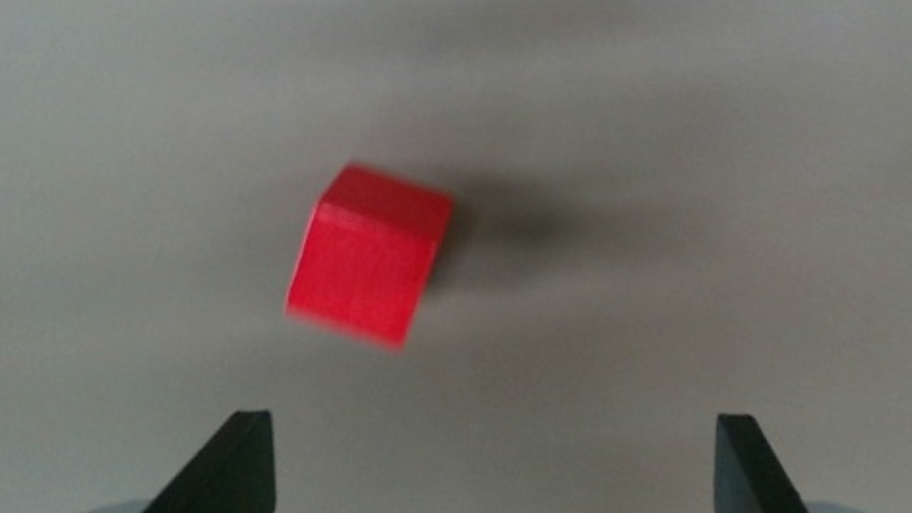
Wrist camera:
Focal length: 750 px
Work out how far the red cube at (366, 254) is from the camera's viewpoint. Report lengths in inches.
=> About 11.4 in.
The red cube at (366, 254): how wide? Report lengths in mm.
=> About 51 mm.
